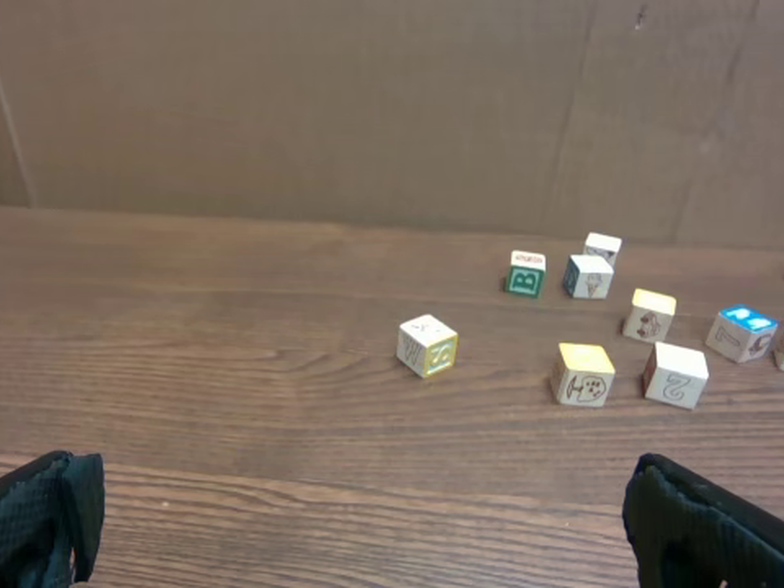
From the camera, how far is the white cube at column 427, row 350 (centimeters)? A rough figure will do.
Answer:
About 37 centimeters.
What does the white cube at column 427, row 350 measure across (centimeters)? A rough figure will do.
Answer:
About 5 centimeters.
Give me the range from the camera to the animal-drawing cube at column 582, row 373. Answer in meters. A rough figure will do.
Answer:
About 0.35 meters.
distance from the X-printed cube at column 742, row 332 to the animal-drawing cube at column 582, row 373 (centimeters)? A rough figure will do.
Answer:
About 16 centimeters.
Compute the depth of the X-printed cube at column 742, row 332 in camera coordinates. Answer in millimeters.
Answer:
About 398 millimeters.
